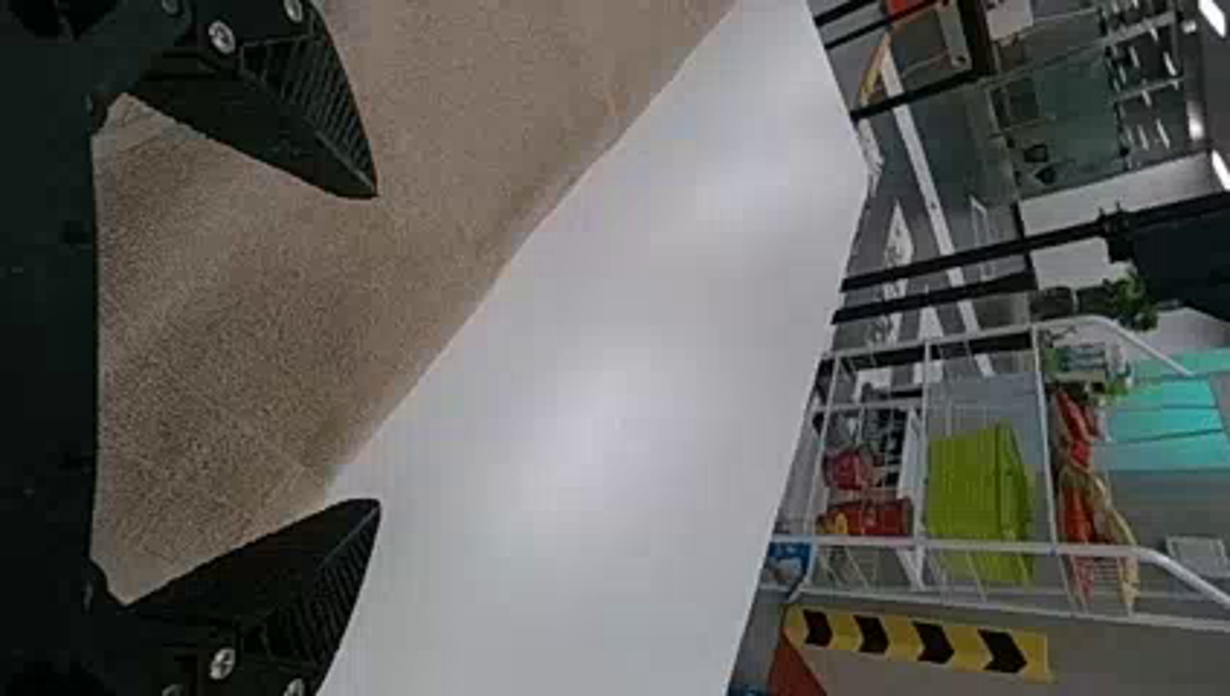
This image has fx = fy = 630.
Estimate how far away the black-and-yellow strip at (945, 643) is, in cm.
187.3
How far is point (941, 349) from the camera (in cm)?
202.1
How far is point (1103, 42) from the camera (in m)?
7.934
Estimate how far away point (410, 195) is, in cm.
32.1
